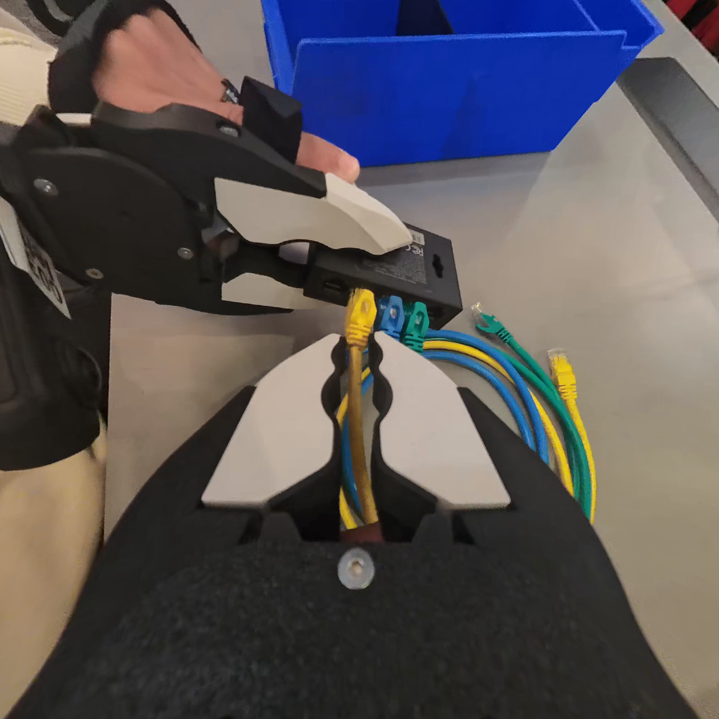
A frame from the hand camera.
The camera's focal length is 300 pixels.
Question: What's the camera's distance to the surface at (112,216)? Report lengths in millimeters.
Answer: Roughly 110 millimeters.

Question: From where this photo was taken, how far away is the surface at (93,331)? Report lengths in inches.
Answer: 11.1 inches, roughly.

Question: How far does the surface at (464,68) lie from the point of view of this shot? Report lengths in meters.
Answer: Roughly 0.226 meters.

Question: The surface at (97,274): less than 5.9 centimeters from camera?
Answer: no

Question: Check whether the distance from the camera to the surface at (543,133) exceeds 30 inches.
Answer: no

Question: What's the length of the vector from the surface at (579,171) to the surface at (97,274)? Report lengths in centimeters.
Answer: Straight line: 43.2 centimeters.

